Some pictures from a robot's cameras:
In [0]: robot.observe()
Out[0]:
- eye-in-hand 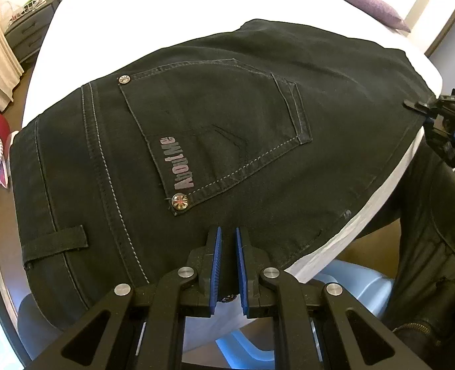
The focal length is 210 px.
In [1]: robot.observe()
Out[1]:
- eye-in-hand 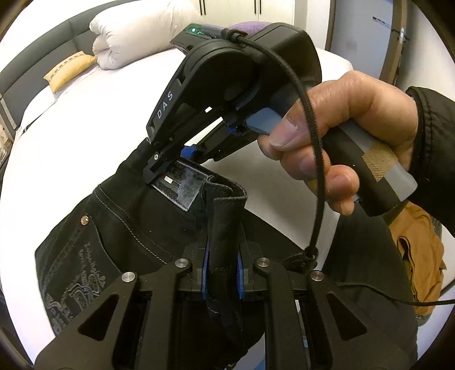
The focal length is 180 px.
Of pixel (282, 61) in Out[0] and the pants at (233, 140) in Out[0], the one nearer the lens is the pants at (233, 140) in Out[0].
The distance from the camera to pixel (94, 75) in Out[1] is 24.2 in.
